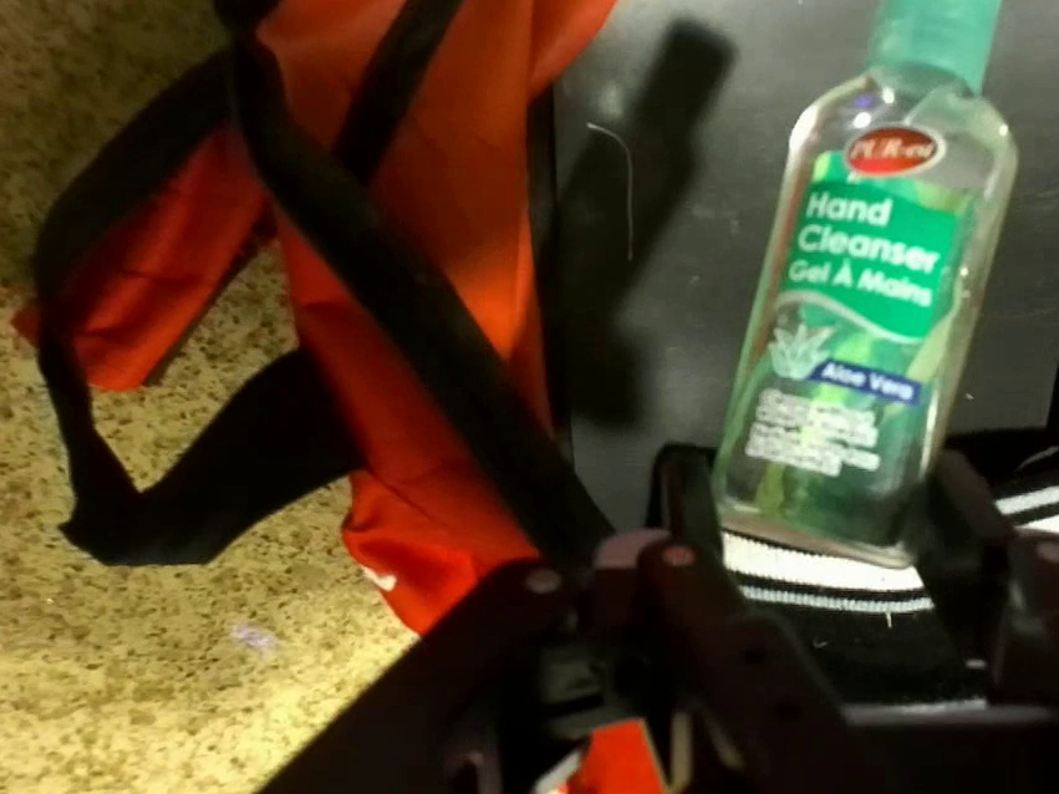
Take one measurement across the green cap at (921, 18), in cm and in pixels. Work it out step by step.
True span ≈ 2.0 cm
Edge pixels: (878, 10), (994, 32)
Apparent span = √((994 - 878)² + (32 - 10)²) = 118 px
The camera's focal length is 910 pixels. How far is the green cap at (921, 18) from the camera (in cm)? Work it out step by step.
Depth = focal length · true span / apparent span = 910 · 2.0 / 118 = 15.4 cm
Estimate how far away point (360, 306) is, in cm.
23.0
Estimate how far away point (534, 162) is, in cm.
29.3
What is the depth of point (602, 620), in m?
0.119
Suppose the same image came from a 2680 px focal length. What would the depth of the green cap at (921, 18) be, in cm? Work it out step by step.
Depth = focal length · true span / apparent span = 2680 · 2.0 / 118 = 45.4 cm
